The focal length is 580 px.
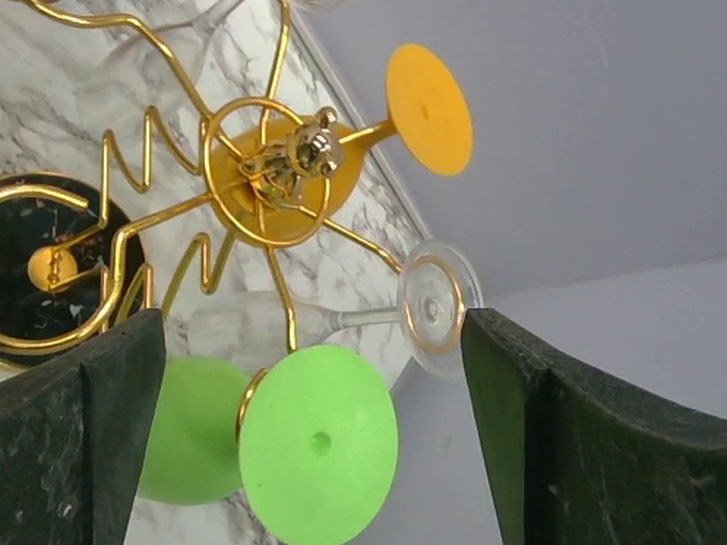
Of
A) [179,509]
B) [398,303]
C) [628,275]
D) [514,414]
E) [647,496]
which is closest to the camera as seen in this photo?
[647,496]

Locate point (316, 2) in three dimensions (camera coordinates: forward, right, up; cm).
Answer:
(26.3, -2.2, 12.7)

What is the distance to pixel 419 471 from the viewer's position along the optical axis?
2.083ft

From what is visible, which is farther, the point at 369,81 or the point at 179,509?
the point at 369,81

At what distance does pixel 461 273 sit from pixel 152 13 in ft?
1.43

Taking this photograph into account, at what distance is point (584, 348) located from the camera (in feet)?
2.10

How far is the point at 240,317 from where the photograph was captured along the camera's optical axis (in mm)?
551

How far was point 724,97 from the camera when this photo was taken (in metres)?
0.55

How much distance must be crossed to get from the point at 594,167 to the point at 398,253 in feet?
0.84

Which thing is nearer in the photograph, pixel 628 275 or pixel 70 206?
pixel 70 206

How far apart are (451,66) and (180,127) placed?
0.32 metres

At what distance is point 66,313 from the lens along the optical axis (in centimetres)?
42.8

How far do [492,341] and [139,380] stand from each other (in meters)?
0.08

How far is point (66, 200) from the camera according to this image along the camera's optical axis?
0.44 meters

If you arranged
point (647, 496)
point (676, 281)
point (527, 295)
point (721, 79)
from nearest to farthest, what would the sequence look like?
point (647, 496)
point (721, 79)
point (676, 281)
point (527, 295)

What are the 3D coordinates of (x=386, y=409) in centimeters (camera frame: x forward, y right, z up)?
(24.5, 1.0, -5.7)

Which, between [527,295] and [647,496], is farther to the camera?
[527,295]

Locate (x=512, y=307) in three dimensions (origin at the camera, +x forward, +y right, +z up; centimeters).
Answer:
(80.1, 20.4, -4.7)

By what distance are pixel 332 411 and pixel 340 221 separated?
1.559 ft

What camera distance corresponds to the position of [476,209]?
769 millimetres

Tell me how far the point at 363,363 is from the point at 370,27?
550 mm

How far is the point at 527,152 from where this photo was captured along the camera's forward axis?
682 millimetres

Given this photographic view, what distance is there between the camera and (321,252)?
65.8 centimetres
